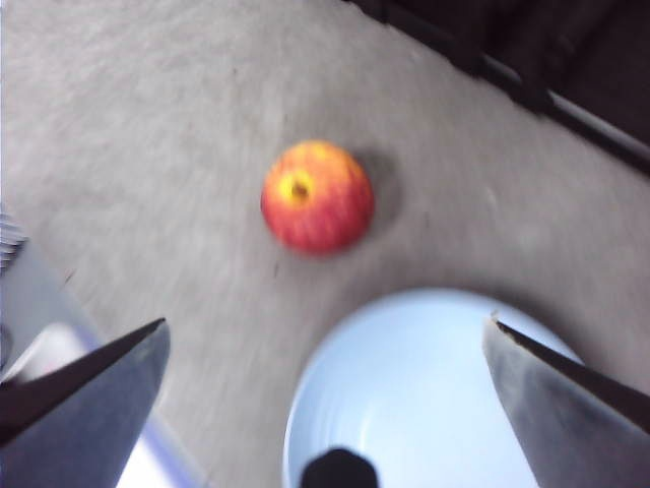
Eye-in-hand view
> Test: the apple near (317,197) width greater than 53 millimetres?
Yep
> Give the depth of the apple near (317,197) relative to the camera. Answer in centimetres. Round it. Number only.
29
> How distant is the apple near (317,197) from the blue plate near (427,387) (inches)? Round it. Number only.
6
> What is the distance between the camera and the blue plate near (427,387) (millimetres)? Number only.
304
